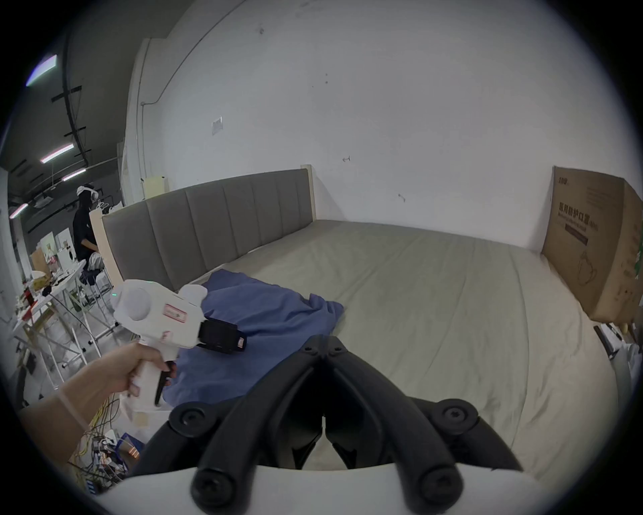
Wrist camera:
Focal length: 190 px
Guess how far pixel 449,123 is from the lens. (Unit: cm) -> 65.5
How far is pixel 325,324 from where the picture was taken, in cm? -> 39.0
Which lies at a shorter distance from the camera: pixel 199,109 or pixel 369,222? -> pixel 369,222
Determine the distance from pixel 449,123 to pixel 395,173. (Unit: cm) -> 41.9
